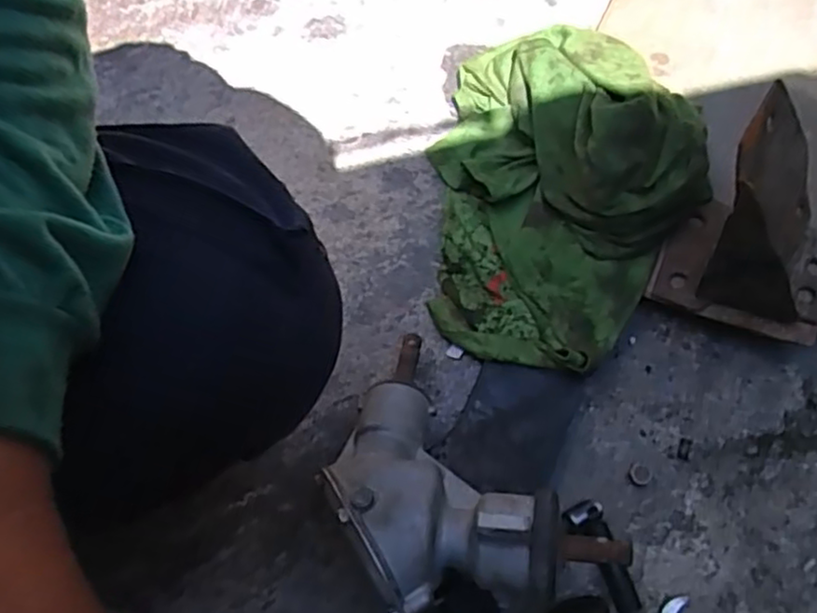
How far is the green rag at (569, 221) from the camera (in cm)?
58.5
